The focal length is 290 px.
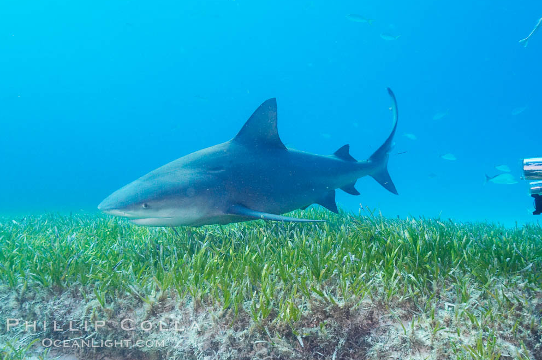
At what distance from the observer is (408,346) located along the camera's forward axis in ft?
6.57

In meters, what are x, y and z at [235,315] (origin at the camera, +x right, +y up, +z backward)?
(-0.27, -1.01, -2.15)

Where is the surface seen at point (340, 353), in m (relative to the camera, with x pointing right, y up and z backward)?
(0.50, -1.26, -2.08)

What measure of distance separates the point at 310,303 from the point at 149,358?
1.41 m

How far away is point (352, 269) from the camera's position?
2559 millimetres

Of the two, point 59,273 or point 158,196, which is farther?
point 158,196

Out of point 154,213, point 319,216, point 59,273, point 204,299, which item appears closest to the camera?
point 204,299

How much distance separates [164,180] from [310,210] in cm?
445

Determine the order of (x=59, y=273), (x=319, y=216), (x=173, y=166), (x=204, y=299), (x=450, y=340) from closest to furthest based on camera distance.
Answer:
(x=450, y=340) < (x=204, y=299) < (x=59, y=273) < (x=173, y=166) < (x=319, y=216)

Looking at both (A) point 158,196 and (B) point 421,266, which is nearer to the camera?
(B) point 421,266

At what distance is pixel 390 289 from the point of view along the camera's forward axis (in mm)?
2264

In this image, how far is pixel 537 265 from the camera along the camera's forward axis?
8.44 feet

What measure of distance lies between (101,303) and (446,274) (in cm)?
295

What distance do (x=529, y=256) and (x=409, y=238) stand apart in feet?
3.40

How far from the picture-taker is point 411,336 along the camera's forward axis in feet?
6.66

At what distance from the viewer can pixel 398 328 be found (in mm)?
2110

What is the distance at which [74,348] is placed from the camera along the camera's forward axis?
96.4 inches

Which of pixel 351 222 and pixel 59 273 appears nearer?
pixel 59 273

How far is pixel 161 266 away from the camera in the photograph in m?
2.82

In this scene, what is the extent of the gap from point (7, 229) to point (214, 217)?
5304 millimetres

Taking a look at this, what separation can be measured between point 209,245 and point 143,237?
172cm

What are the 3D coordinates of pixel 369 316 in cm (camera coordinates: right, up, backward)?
(75, -104, -220)

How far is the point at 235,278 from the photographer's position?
2533 mm
